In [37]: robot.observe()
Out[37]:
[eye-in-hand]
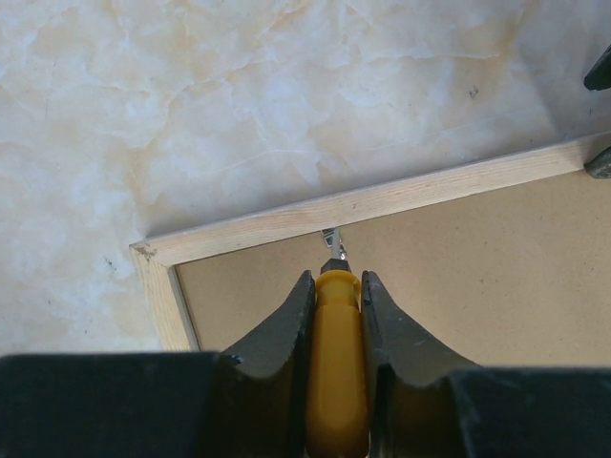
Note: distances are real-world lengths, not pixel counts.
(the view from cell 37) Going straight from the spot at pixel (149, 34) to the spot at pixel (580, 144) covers 0.229 meters.
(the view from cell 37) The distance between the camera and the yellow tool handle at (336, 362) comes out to 0.097 meters.
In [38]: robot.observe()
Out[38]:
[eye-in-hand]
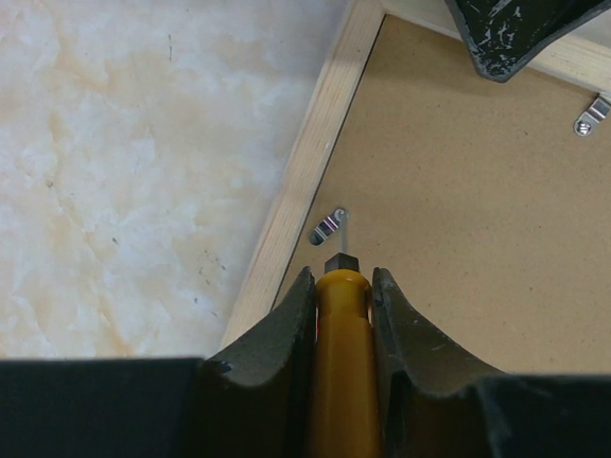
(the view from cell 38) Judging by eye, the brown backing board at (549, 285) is 0.192 meters from the camera.
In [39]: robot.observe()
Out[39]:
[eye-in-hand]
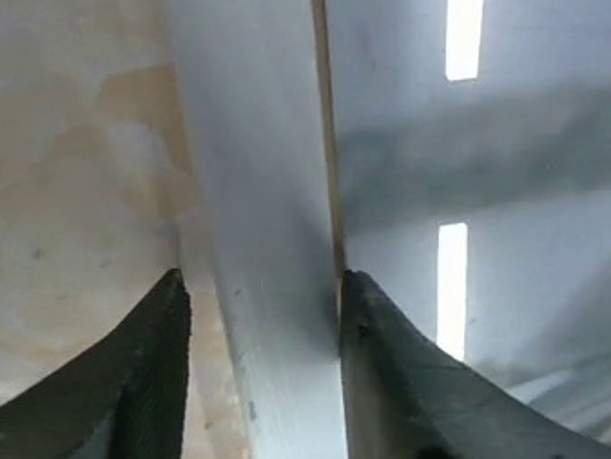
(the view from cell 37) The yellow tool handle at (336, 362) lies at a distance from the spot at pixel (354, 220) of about 0.120 meters.
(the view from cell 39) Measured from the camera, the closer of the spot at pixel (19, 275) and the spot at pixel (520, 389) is the spot at pixel (19, 275).
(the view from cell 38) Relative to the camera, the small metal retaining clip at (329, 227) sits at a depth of 0.211 meters.
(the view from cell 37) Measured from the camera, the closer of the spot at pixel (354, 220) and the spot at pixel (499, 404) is the spot at pixel (499, 404).
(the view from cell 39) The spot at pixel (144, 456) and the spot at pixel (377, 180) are 0.076 meters apart.
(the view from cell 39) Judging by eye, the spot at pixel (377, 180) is 0.149 meters from the camera.
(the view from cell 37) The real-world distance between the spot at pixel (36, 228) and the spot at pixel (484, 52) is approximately 0.261 meters.
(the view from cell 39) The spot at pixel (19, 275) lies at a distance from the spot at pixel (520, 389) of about 0.117 meters.
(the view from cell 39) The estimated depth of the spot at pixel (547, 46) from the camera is 0.138 meters.
